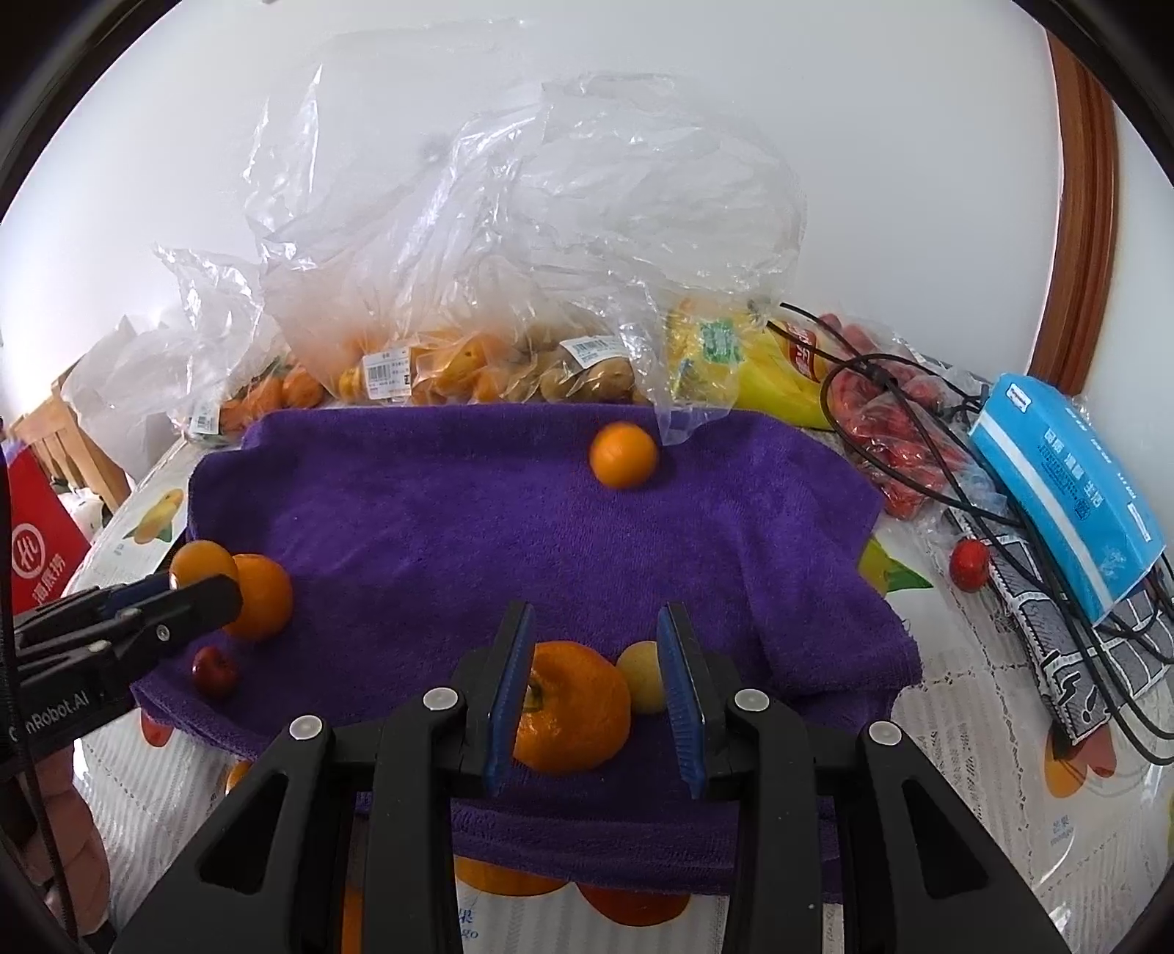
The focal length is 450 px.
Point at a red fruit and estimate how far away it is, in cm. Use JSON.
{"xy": [969, 563], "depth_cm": 17.0}
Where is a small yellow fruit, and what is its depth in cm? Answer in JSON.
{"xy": [643, 676], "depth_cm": 13.8}
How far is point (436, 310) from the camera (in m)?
0.267
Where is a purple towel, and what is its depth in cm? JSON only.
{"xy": [456, 514], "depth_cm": 22.8}
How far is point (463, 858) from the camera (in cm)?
11.0
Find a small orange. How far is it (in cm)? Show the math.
Position in the image: (622, 456)
Edge pixels: (598, 432), (647, 481)
Size in pixels = sqrt((647 - 598)^2 + (481 - 432)^2) = 69 px
True size ≈ 3.6 cm
Depth = focal length * true size / size in pixels = 450 * 3.6 / 69 = 23.5 cm
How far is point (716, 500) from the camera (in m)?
0.222
